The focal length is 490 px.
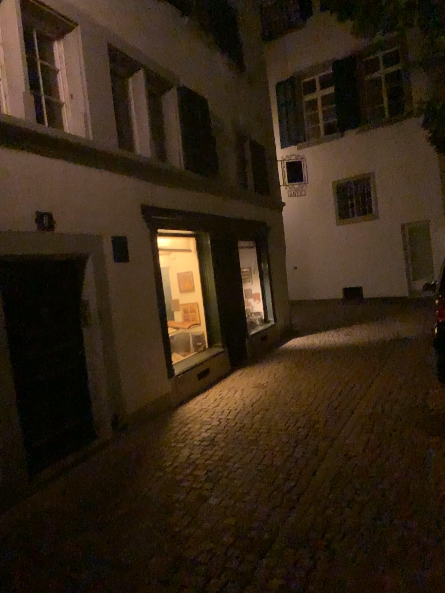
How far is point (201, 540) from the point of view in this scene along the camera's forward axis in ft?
9.88

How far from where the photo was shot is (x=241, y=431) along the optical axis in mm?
4832

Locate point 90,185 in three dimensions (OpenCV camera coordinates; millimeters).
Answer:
(-1304, -1043, 4902)

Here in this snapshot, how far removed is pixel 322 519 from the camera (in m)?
3.11

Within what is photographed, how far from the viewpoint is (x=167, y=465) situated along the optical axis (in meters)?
4.18

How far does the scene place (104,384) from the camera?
4988mm

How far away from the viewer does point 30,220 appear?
13.5 feet

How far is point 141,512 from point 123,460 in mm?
993

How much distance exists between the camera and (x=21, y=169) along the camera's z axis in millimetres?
4047

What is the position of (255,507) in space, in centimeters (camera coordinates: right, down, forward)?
(23, 148, 336)

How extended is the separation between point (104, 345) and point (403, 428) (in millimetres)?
2963

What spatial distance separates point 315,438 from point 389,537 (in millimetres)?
1703

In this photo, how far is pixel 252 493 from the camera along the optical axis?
11.7ft

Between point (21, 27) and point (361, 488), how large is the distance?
4754 mm

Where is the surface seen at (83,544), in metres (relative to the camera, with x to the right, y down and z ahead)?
(-0.85, 1.58, 3.05)

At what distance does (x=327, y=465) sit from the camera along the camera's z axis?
153 inches
